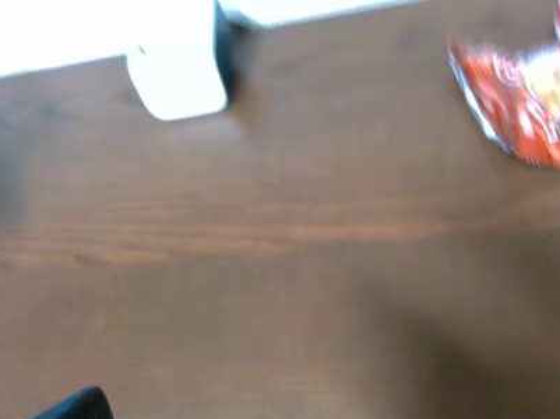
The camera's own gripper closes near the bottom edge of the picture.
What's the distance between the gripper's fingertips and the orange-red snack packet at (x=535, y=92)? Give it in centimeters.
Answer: Roughly 32.9 cm.
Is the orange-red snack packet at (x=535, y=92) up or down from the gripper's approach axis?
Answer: Up.
